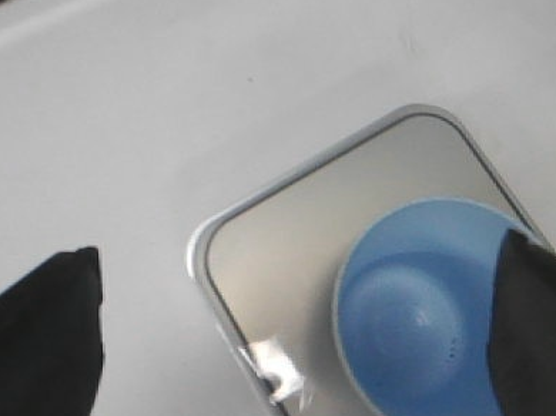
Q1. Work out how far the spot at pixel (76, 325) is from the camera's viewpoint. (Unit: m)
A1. approximately 0.105 m

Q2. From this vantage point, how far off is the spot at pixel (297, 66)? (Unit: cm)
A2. approximately 36.0 cm

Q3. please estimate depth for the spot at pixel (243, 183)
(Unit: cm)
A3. approximately 34.3 cm

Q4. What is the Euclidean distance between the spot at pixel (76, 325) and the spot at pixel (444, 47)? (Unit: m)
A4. approximately 0.304 m

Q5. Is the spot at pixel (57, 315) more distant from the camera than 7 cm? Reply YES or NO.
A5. YES

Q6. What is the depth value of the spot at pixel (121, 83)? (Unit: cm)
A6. approximately 35.4 cm

